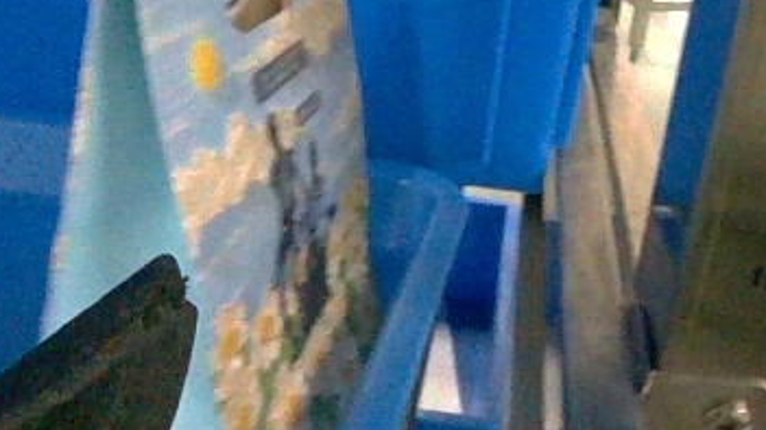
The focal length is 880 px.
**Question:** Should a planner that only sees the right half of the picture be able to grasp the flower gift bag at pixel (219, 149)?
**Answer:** No.

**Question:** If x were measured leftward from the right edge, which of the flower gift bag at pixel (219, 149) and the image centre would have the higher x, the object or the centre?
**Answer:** The object.

